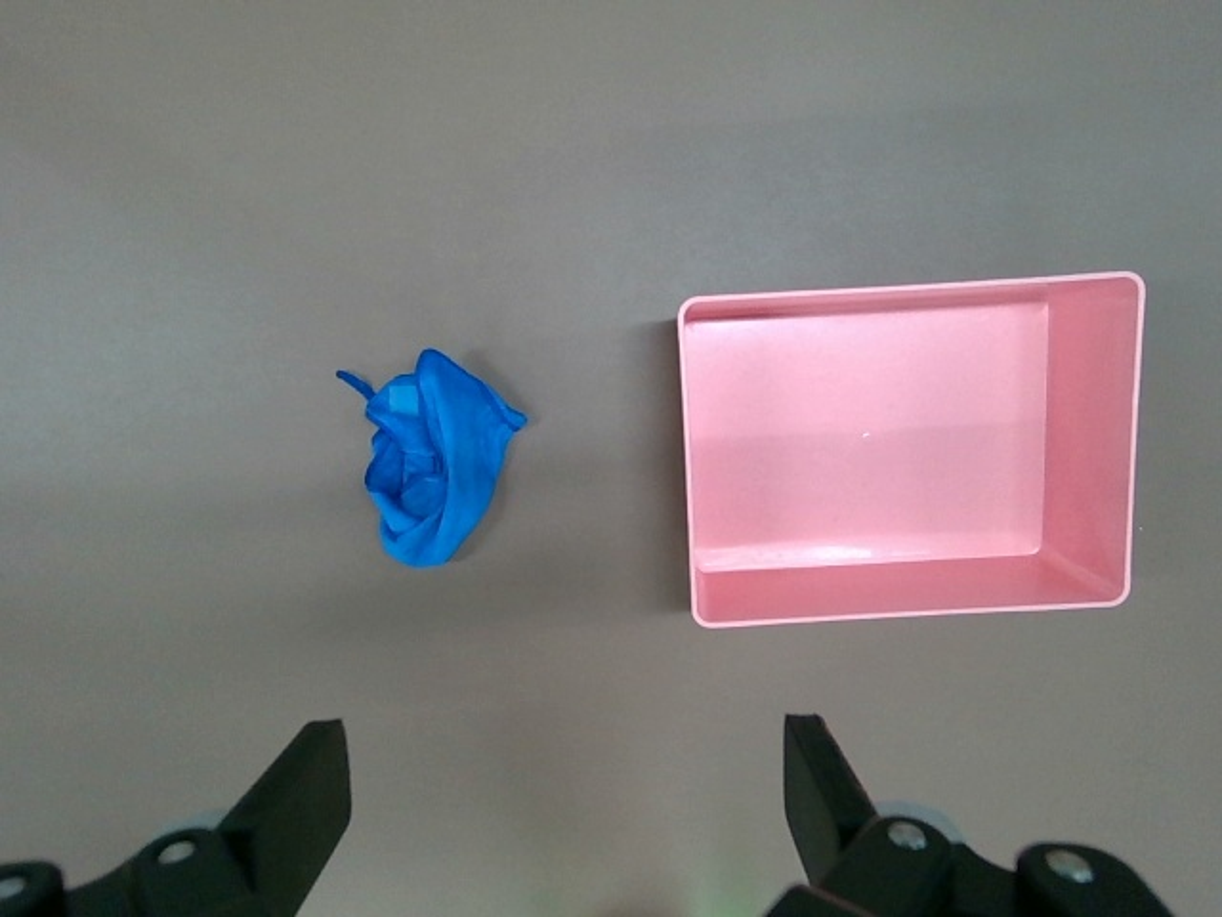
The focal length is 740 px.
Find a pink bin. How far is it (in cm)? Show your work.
Position in the image: (879, 585)
Endpoints: (686, 462), (1134, 439)
Size in the image = √((1134 - 686)² + (462 - 439)²) = 449 px
Actual size ≈ 33.1 cm
Depth = focal length × actual size / size in the image = 740 × 33.1 / 449 = 54.6 cm
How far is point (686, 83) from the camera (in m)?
0.585
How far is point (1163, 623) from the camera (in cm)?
64.3
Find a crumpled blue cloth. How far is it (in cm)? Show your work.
Position in the image: (436, 484)
Endpoints: (420, 354), (467, 535)
Size in the image = √((467 - 420)² + (535 - 354)²) = 187 px
Actual size ≈ 15.4 cm
Depth = focal length × actual size / size in the image = 740 × 15.4 / 187 = 60.9 cm
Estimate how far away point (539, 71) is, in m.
0.587
